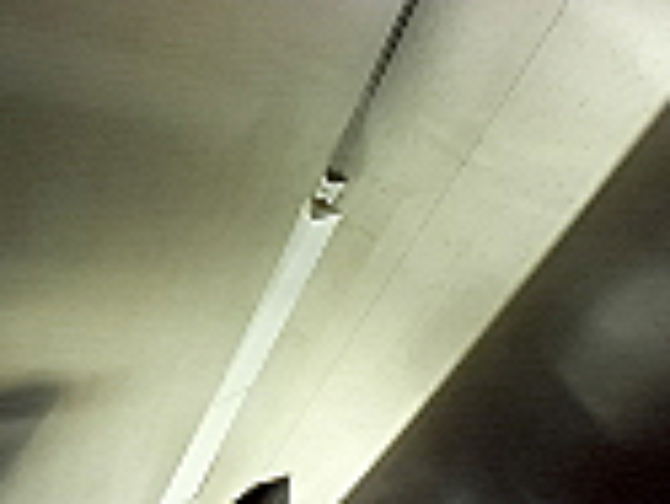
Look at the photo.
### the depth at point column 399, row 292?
87.9 cm

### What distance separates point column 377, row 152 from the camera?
83.2 cm

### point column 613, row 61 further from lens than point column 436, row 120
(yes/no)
no

